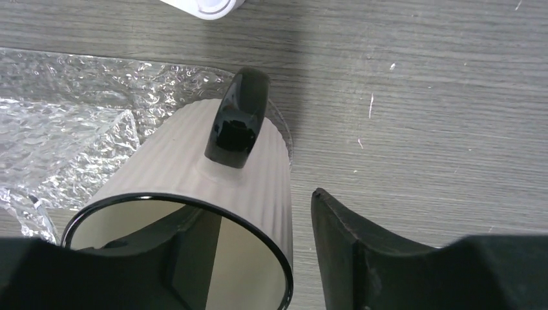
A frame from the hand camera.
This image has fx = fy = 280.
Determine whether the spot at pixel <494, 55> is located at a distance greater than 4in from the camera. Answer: yes
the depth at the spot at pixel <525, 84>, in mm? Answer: 159mm
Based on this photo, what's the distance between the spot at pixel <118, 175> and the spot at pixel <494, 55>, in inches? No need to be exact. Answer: 8in
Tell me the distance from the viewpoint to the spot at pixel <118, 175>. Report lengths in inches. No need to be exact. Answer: 4in
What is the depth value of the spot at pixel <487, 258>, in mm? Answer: 34mm
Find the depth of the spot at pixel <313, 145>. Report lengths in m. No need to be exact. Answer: 0.19m
